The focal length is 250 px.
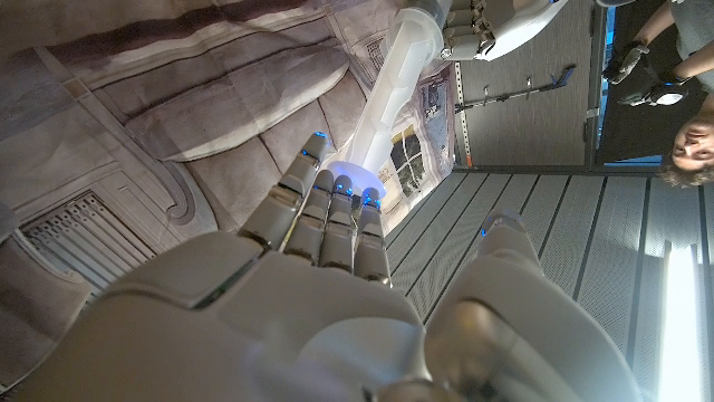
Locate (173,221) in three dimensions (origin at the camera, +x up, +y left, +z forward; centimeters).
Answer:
(-2.3, 40.0, 53.1)

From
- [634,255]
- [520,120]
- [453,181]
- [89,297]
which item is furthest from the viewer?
[453,181]

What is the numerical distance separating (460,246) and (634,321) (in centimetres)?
86.5

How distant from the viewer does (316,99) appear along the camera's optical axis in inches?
25.39

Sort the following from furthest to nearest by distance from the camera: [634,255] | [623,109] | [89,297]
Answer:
[623,109]
[634,255]
[89,297]

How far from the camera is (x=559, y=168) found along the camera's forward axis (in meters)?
1.963

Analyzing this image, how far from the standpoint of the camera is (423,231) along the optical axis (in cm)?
203.7

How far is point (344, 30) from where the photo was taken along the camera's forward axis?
0.749 metres

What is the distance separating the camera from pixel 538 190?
1.892m

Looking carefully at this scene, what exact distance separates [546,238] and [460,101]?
1268mm

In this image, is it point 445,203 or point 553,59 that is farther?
point 445,203

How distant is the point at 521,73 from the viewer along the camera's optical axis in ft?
5.926

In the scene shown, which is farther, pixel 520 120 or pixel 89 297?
pixel 520 120

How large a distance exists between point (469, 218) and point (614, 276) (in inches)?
33.93

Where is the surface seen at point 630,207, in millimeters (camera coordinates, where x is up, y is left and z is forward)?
(15, -1609, 1490)

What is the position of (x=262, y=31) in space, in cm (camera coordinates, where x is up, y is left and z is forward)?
(37.4, 22.4, 56.9)

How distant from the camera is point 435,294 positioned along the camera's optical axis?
1540 mm

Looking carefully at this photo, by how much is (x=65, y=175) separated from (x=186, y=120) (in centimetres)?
20.9

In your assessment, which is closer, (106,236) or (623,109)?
(106,236)

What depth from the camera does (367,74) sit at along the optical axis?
0.790 m

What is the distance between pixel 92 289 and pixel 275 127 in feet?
1.446

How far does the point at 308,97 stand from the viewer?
62.7 cm

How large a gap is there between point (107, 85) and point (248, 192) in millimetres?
266
